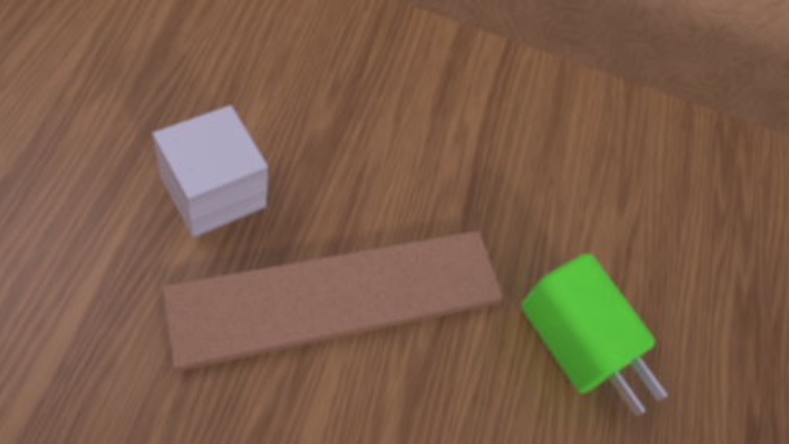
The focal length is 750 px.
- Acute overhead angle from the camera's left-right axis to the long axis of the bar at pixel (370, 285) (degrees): 15
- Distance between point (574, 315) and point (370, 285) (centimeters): 8.7
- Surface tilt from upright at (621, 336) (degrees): 90
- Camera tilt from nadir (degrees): 30
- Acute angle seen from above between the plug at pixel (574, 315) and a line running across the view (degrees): 59
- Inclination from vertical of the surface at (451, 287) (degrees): 90
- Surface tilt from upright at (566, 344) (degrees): 0
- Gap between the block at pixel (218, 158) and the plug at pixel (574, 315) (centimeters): 12.4
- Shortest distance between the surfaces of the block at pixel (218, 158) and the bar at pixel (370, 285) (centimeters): 2.3
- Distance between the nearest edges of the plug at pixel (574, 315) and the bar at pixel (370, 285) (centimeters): 0.9
